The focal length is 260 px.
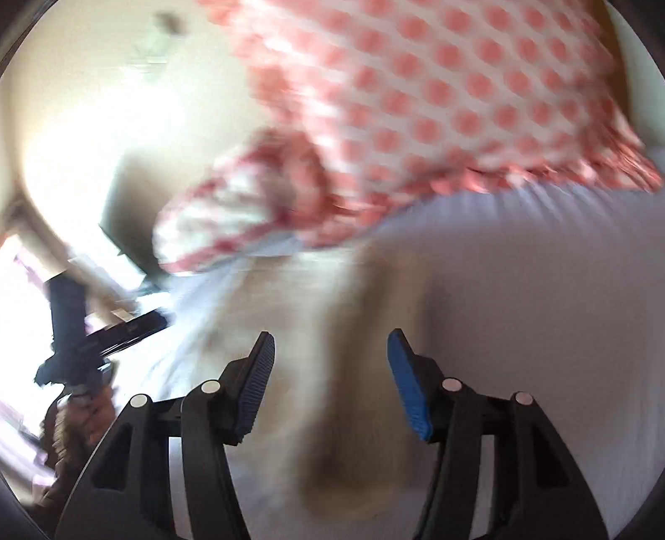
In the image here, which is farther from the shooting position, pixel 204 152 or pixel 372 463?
pixel 204 152

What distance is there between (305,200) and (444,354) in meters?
0.278

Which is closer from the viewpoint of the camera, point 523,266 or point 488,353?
point 488,353

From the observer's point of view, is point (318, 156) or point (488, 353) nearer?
point (488, 353)

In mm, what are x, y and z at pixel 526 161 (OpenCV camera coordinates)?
(234, -131, 226)

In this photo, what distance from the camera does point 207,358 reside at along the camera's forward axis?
240 millimetres

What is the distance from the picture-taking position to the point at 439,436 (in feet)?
0.205

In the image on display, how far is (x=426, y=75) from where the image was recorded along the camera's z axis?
0.196 metres

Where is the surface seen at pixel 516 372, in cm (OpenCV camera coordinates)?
(13.0, 7.2, 13.7)

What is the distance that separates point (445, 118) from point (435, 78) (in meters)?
0.046

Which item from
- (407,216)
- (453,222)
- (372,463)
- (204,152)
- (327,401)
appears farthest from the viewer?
(204,152)

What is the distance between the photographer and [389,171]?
0.290 m

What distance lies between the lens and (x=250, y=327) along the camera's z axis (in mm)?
241

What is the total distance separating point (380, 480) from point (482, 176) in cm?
32.2

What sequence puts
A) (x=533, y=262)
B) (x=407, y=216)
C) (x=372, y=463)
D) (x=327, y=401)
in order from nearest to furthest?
(x=372, y=463), (x=327, y=401), (x=533, y=262), (x=407, y=216)

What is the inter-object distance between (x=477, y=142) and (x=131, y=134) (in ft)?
2.636

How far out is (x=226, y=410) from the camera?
68 mm

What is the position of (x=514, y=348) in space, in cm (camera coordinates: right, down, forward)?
(13.3, 5.7, 14.9)

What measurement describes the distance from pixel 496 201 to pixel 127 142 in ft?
2.888

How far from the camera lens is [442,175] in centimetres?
28.9

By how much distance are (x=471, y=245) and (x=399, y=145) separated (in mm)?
135

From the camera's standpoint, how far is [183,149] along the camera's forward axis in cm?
51.2

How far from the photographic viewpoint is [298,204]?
373 mm
